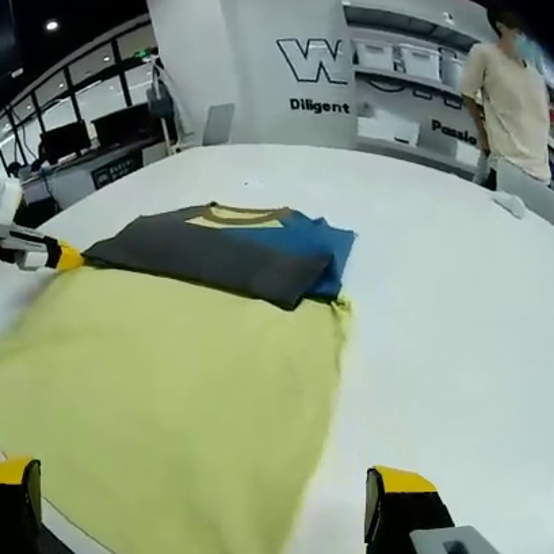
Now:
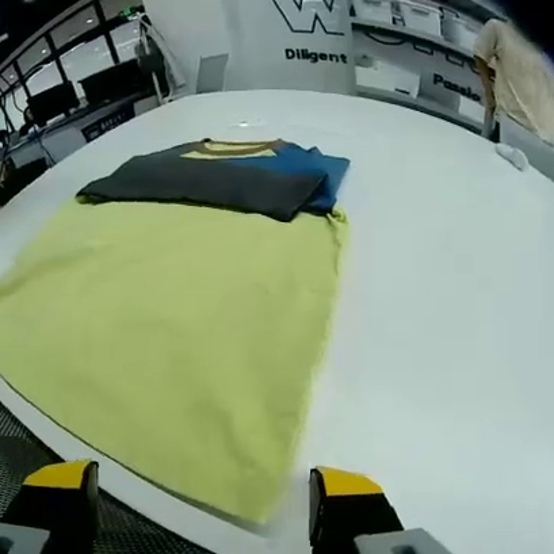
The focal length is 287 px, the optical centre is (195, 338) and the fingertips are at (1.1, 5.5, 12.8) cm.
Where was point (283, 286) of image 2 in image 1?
[282, 386]
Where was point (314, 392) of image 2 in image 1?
[307, 499]
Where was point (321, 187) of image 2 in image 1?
[327, 270]
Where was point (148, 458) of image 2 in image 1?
[137, 548]
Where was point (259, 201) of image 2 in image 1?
[264, 285]
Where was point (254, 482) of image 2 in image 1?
out of view
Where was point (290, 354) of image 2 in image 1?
[285, 461]
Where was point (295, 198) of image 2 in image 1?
[301, 283]
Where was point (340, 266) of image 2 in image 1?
[343, 363]
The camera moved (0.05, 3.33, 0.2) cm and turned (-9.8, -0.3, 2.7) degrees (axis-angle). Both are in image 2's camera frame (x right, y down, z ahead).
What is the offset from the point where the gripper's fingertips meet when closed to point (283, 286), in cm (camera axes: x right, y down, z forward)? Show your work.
Match in image 1: (282, 386)
Lens distortion: too large to triangulate
Estimated depth ≈ 18.4 cm
Right of the camera ≈ 5.9 cm
Down from the camera ≈ -3.5 cm
Offset = (right, down, depth) - fingertips = (5.9, -3.5, 18.4) - (1.1, 5.5, 12.8) = (4.8, -9.0, 5.6) cm
Would the fingertips close on that exact spot? no
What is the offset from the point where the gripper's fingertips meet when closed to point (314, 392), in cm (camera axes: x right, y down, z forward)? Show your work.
Match in image 1: (307, 499)
Lens distortion: too large to triangulate
Estimated depth ≈ 14.0 cm
Right of the camera ≈ 6.3 cm
Down from the camera ≈ 2.8 cm
Offset = (right, down, depth) - fingertips = (6.3, 2.8, 14.0) - (1.1, 5.5, 12.8) = (5.2, -2.7, 1.2) cm
Would the fingertips close on that exact spot? no
